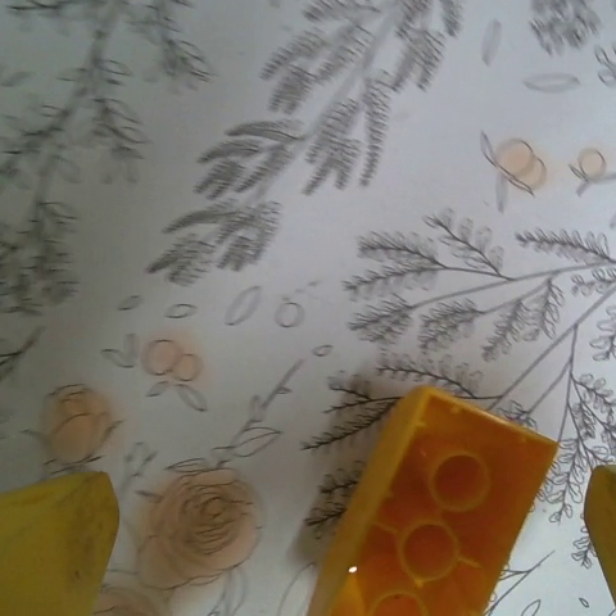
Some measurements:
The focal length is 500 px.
Question: Fingertips to the yellow lego near (454, 474), what's the distance? Measure in cm.
Answer: 2.5cm

